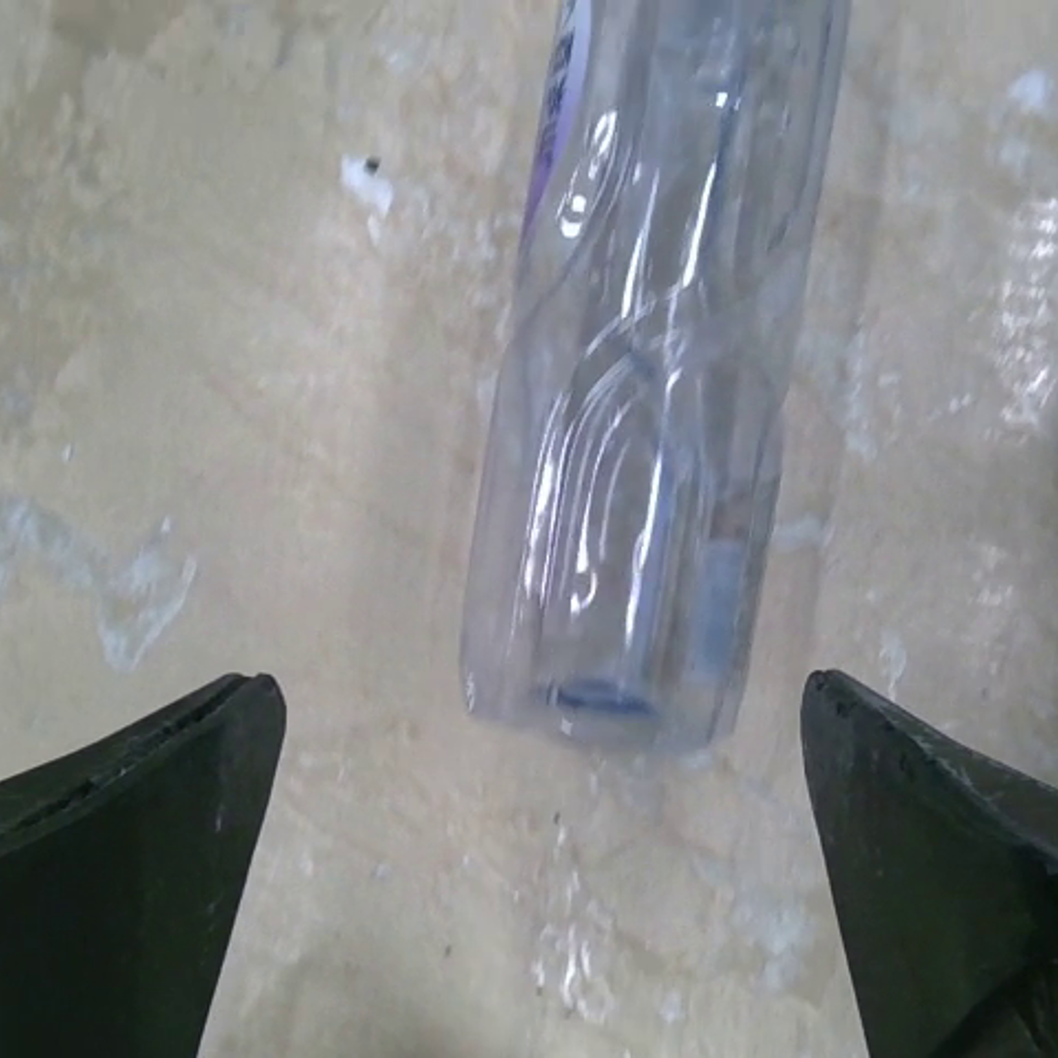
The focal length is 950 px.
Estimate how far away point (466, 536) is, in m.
0.218
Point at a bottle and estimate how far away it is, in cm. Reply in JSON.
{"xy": [691, 87], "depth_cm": 21.4}
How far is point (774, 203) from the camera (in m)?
0.212
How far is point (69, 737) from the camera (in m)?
0.226
